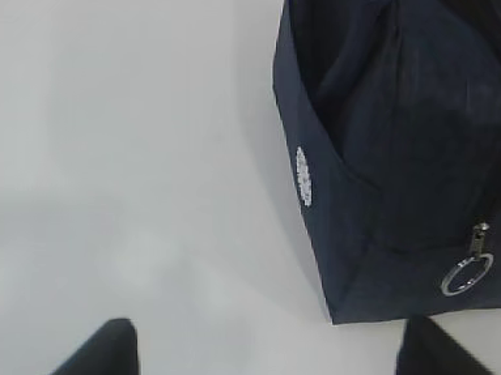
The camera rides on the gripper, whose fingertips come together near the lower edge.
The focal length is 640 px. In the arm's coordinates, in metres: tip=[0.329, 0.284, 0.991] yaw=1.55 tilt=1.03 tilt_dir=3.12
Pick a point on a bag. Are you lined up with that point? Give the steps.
Bag: pixel (453, 97)
Going straight down, the gripper lands: below the image
Offset right in the image ≈ 0.072 m
Offset up in the image ≈ 0.133 m
Image right, in the arm's axes = (cos(yaw), sin(yaw)) = (cos(1.55), sin(1.55)) = (0.021, 1.000)
Image up, in the arm's axes = (-sin(yaw), cos(yaw)) = (-1.000, 0.021)
Move = offset right × image right + offset up × image up = 0.072 × (0.021, 1.000) + 0.133 × (-1.000, 0.021) = (-0.131, 0.075) m
Goal = tip + move = (0.329, 0.284) + (-0.131, 0.075) = (0.198, 0.359) m
Length of the move = √((-0.131)² + 0.075²) = 0.151 m
Lined up (within 0.02 m)? 0.151 ≥ 0.02, so no
